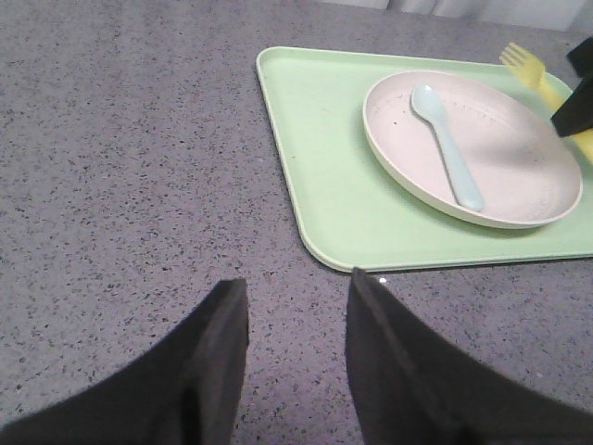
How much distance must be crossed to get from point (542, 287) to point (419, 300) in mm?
105

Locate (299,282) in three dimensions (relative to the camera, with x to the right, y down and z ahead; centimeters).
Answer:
(0.2, 5.3, 29.8)

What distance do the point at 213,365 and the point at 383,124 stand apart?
1.200 feet

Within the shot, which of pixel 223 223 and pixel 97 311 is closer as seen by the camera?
pixel 97 311

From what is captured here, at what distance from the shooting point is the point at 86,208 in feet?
0.986

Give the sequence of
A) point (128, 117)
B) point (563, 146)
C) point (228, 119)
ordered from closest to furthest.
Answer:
point (128, 117)
point (228, 119)
point (563, 146)

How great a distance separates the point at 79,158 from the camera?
327 mm

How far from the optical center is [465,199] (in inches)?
14.37

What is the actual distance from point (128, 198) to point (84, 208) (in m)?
0.027

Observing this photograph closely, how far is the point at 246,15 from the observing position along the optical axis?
519 millimetres

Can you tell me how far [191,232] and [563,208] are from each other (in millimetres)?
294

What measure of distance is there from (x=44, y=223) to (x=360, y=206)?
218mm

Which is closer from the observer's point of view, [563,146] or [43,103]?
[43,103]

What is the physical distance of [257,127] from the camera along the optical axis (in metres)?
0.391

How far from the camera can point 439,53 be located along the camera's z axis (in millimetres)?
560

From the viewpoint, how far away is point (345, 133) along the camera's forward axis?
410 millimetres

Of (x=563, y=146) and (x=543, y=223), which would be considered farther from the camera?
(x=563, y=146)

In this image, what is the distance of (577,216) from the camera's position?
40.0cm

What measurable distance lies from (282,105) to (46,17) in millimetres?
239

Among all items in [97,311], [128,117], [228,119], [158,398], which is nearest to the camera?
[158,398]

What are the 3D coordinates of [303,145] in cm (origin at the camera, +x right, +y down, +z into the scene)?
(0.5, -4.8, 38.7)

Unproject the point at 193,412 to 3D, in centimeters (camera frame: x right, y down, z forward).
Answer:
(-1.7, 3.3, 7.3)

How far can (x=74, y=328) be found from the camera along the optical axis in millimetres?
248
